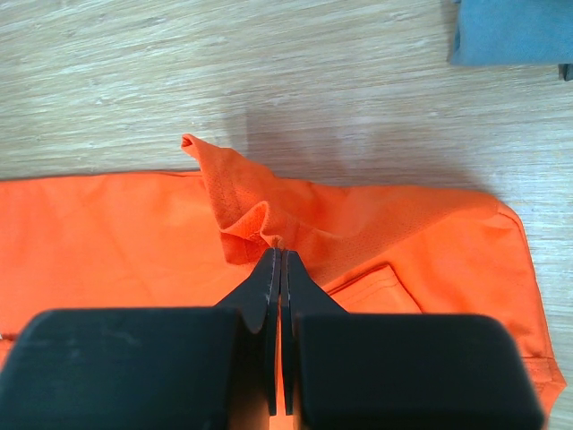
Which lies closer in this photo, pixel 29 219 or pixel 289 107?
pixel 289 107

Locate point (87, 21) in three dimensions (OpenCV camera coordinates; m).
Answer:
(-0.161, -0.154, 0.278)

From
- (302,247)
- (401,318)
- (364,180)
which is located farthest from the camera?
(364,180)

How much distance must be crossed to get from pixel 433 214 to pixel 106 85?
0.271m

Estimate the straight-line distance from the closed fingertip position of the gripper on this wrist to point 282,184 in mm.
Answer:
95

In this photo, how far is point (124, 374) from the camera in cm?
3.1

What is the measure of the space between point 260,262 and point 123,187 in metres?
0.232

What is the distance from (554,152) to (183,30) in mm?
251

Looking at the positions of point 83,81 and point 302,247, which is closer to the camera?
point 302,247

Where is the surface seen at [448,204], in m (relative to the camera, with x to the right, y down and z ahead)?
(0.092, -0.006, 0.200)

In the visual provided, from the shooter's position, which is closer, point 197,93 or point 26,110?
point 197,93

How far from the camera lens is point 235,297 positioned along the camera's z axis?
0.091 metres

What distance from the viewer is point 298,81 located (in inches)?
9.15

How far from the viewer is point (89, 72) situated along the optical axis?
290 mm

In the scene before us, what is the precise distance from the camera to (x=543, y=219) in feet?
0.671

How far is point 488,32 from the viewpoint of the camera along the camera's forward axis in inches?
6.69

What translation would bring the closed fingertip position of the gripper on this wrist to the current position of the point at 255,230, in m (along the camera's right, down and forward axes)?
(-0.014, -0.010, 0.029)

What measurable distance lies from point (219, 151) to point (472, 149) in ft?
0.492

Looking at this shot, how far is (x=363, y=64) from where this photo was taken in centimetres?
21.6

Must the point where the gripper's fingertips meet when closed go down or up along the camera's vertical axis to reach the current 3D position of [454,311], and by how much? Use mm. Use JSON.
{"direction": "down", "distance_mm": 46}

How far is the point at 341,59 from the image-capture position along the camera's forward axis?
8.65 inches

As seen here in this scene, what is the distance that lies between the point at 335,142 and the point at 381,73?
0.051 metres

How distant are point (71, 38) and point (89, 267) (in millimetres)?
211

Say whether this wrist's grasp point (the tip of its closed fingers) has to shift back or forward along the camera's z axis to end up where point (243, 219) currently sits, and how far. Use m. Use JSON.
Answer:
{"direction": "forward", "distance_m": 0.025}

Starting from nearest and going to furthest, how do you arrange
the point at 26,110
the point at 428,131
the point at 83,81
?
1. the point at 428,131
2. the point at 83,81
3. the point at 26,110

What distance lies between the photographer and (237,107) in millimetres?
252

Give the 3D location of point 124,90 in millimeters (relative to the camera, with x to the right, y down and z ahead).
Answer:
(-132, -101, 282)
